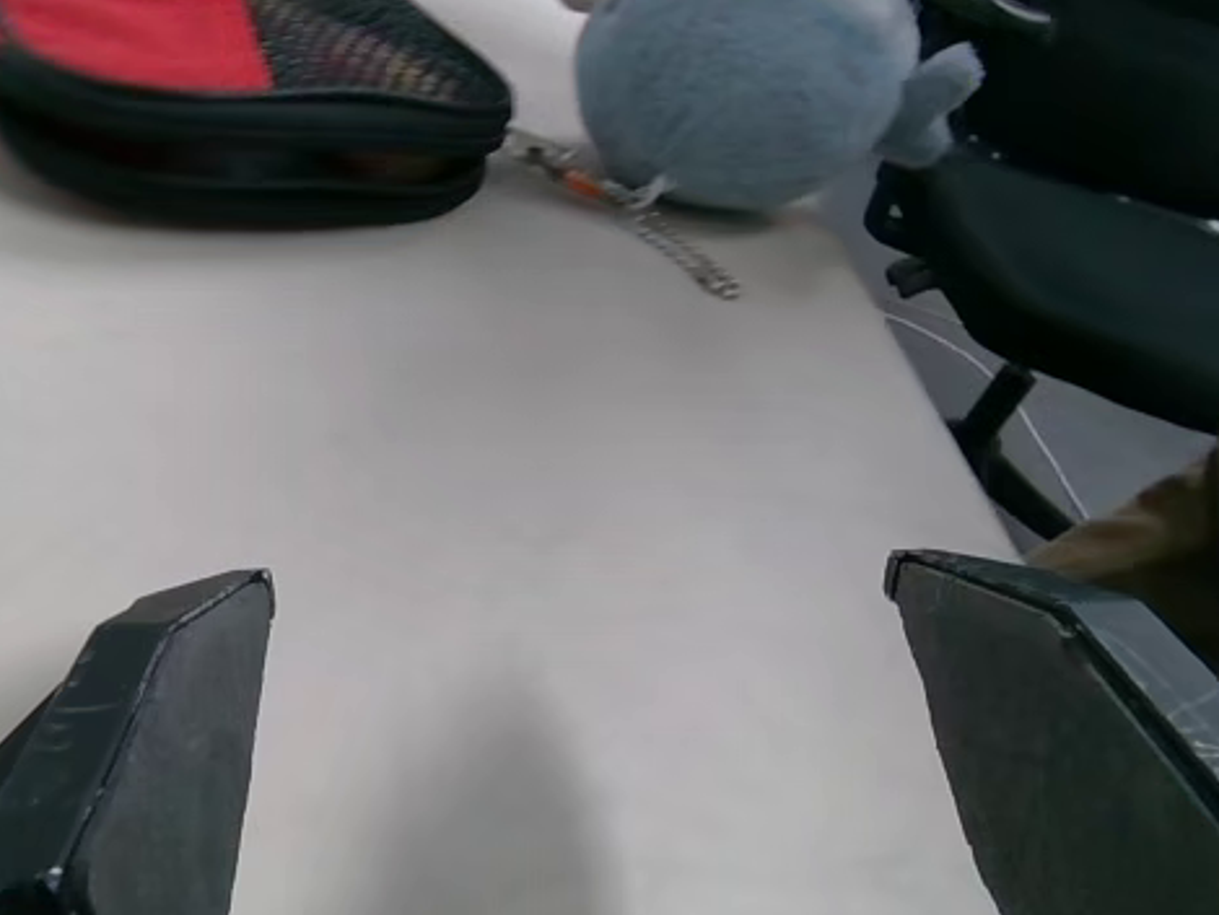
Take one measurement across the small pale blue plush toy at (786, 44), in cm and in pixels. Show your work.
True size: about 7.7 cm
Endpoints: (581, 102), (911, 10)
Apparent size = sqrt((911 - 581)^2 + (102 - 10)^2) = 343 px
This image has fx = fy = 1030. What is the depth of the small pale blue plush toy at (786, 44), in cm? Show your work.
Depth = focal length * true size / apparent size = 1030 * 7.7 / 343 = 23.1 cm
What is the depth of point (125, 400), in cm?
16.2
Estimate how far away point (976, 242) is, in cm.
90.2
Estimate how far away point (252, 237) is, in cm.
20.3
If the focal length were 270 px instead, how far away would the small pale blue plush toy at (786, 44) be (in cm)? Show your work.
Depth = focal length * true size / apparent size = 270 * 7.7 / 343 = 6.1 cm
